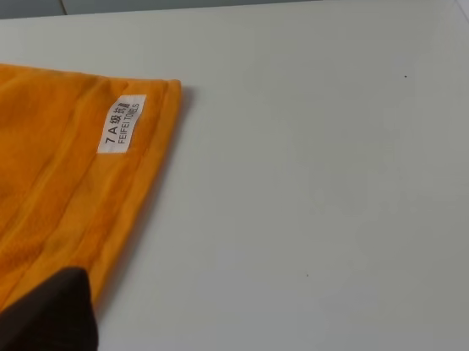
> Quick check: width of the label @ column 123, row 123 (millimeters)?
28
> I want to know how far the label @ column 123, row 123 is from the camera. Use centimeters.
46.9
